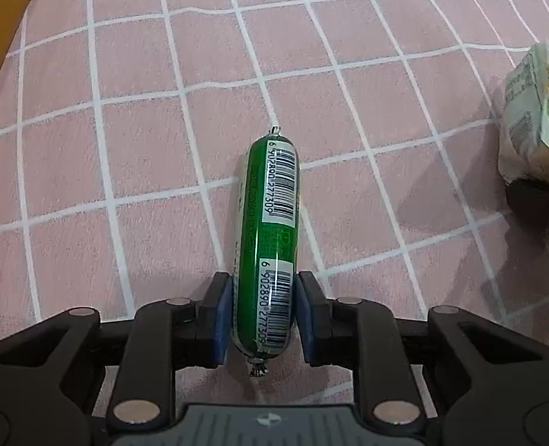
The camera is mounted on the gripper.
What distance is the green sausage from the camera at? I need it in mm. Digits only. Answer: 147
